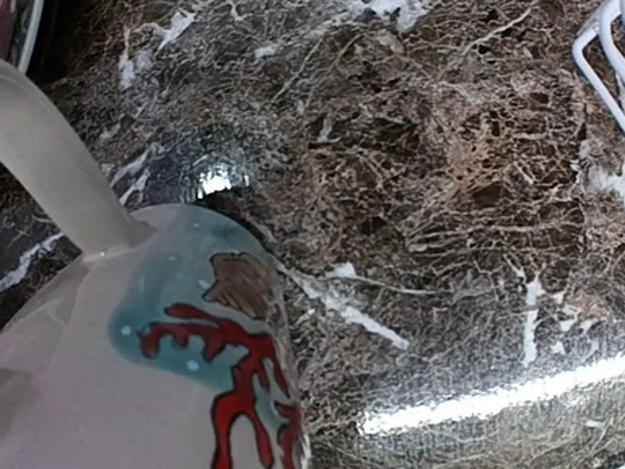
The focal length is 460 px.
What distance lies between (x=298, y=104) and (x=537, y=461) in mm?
196

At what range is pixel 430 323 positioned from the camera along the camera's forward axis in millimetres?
183

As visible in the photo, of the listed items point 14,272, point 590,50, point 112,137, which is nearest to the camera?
point 590,50

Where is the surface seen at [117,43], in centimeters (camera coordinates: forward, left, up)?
(18.2, 8.6, 8.5)

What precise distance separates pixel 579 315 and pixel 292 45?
16.2cm

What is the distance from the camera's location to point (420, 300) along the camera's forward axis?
0.598ft

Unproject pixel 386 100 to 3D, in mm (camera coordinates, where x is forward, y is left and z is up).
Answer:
(171, -28, 51)

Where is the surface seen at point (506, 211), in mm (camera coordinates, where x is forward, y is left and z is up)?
(171, -76, 9)

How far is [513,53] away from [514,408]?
0.150m

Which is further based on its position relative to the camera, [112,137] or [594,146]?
[112,137]

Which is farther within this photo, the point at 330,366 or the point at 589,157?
the point at 330,366

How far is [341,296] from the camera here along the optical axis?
0.187 m

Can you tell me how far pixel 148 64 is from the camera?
0.182 meters

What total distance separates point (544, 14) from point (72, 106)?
0.208m

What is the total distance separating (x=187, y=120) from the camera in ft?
0.602

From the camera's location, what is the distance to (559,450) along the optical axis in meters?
0.184

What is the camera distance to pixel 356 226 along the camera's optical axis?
18.1 cm

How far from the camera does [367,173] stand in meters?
0.177

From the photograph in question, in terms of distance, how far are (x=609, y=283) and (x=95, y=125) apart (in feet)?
0.770

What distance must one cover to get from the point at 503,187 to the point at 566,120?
0.124 ft

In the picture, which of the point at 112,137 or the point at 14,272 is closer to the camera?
the point at 112,137

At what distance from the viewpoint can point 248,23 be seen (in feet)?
0.567

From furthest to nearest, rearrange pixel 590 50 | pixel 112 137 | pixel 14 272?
1. pixel 14 272
2. pixel 112 137
3. pixel 590 50
